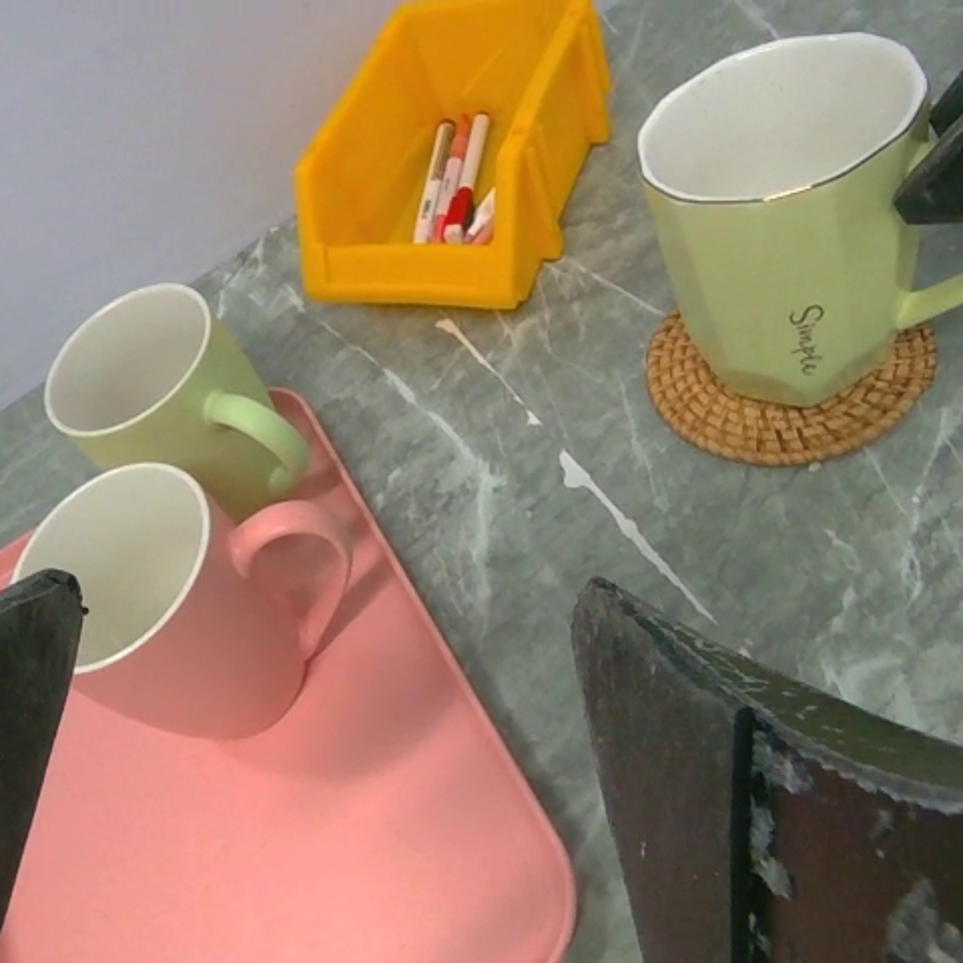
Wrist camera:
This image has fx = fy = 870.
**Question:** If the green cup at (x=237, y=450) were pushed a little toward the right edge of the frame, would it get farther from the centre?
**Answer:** no

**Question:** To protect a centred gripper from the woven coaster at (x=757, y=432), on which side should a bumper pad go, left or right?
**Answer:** right

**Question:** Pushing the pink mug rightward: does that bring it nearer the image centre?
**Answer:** yes

